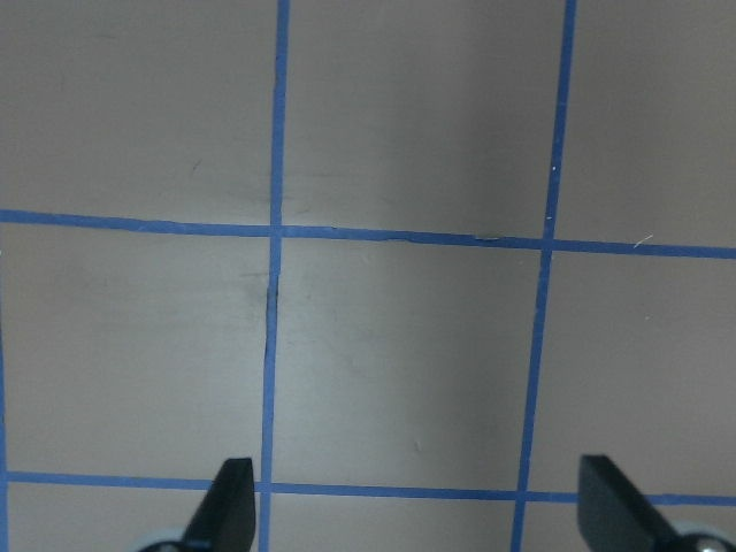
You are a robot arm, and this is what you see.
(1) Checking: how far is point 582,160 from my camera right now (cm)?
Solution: 46.6 centimeters.
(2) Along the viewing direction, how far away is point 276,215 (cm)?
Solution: 46.3 centimeters.
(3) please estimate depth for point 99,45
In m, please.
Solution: 0.441 meters.
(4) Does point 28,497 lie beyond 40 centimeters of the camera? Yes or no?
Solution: Yes.
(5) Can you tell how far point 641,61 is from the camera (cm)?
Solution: 45.7 centimeters.
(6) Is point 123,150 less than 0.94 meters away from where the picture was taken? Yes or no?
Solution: Yes.
